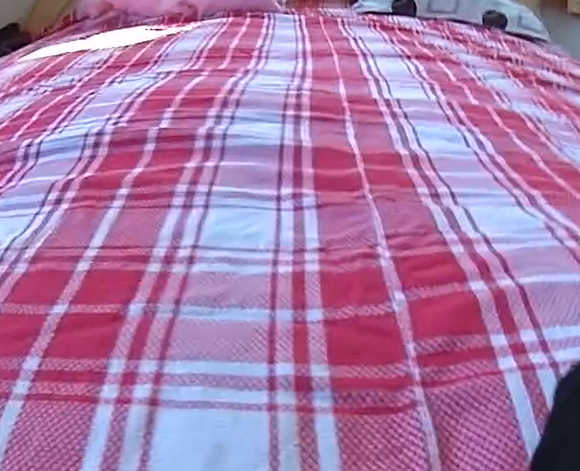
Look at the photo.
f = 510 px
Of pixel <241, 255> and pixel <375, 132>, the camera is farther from pixel <375, 132>.
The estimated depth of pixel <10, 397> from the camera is 17.9 centimeters.
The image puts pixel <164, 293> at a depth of 24.2 centimeters.
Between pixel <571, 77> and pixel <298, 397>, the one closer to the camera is pixel <298, 397>.
